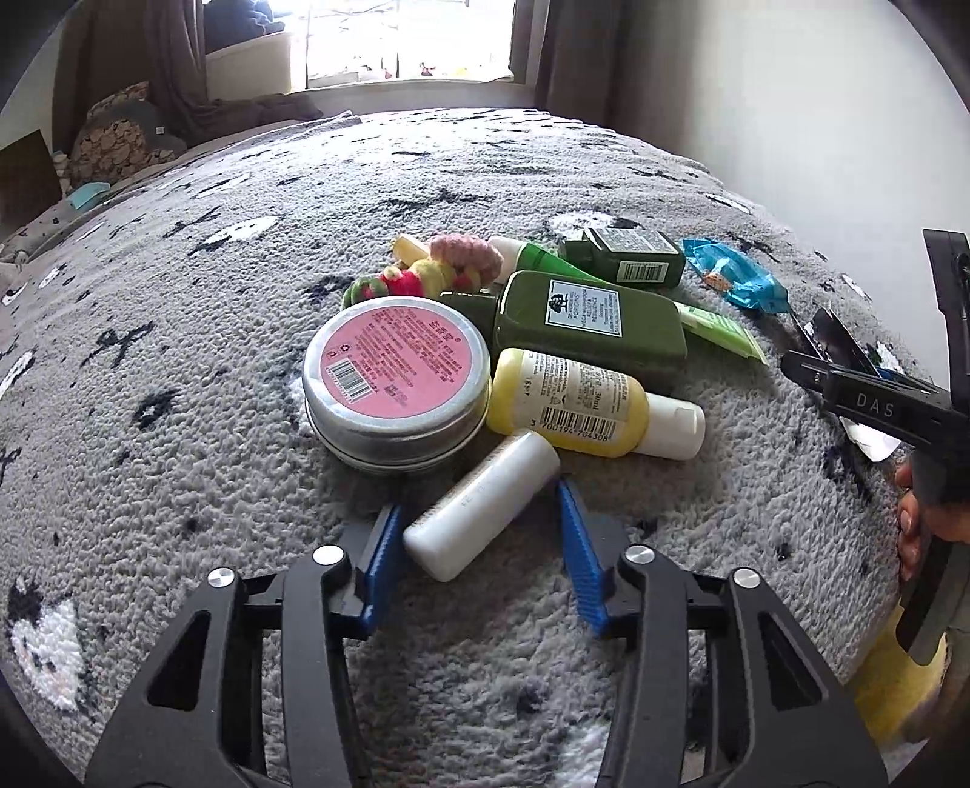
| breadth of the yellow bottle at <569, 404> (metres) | 0.03 |
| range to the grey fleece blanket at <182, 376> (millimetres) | 142 |
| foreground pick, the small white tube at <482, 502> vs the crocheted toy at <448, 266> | small white tube |
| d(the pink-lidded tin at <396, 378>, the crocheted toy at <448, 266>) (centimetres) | 7 |
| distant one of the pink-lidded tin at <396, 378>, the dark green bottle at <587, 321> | dark green bottle |
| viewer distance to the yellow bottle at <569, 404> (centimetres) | 12 |
